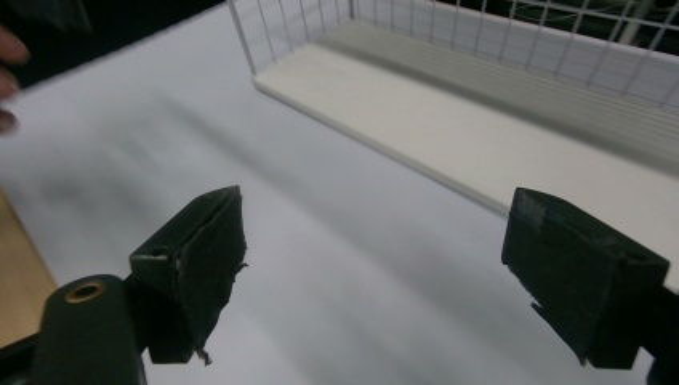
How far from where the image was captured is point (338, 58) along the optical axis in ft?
1.176

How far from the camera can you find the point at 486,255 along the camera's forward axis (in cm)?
21.4

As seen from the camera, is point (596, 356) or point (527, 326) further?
point (527, 326)

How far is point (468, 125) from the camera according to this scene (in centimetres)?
27.2

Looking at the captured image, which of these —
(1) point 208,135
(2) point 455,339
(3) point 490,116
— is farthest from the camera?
(1) point 208,135

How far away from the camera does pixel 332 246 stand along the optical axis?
23.1 centimetres

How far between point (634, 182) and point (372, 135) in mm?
177

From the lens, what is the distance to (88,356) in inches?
1.86

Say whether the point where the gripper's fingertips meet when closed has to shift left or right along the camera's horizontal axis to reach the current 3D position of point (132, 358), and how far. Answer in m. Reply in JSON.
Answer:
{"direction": "left", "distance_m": 0.037}

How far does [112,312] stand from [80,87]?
468mm

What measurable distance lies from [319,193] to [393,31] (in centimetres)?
22.6

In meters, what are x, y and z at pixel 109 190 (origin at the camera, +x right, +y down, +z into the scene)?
(-0.193, -0.002, 0.291)

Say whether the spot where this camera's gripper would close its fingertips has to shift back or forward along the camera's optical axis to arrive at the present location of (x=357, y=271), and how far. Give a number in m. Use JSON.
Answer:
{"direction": "forward", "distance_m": 0.105}

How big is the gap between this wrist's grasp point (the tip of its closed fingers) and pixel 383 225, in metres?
0.128

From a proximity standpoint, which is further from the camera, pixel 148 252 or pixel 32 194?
pixel 32 194

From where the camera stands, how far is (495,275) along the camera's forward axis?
0.206 metres

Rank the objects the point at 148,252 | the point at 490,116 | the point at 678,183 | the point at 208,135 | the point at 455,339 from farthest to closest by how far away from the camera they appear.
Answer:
the point at 208,135 → the point at 490,116 → the point at 678,183 → the point at 455,339 → the point at 148,252

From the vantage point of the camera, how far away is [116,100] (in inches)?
15.04

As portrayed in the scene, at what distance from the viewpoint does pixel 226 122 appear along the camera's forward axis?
1.089 ft

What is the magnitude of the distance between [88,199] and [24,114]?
0.194 metres

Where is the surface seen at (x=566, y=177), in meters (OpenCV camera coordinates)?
(0.151, -0.010, 0.229)

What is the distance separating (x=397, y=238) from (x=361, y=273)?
35mm

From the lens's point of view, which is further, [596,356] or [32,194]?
[32,194]

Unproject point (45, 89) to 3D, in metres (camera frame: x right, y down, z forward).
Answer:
(-0.354, -0.124, 0.417)

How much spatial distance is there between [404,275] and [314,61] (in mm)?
247

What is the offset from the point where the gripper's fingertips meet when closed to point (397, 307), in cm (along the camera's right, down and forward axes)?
(2.5, 6.0, 8.8)

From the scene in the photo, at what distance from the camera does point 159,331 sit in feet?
0.221
